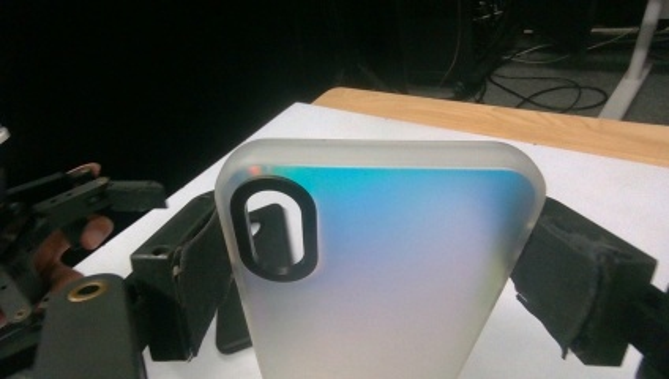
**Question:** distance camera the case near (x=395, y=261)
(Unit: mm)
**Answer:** 76

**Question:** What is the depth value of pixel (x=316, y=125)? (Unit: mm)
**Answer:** 539

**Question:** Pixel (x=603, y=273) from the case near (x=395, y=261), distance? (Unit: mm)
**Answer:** 38

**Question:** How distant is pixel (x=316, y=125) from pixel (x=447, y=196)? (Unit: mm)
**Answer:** 484

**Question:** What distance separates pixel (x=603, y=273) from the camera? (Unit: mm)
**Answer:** 63

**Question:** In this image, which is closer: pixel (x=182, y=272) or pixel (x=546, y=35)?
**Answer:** pixel (x=182, y=272)

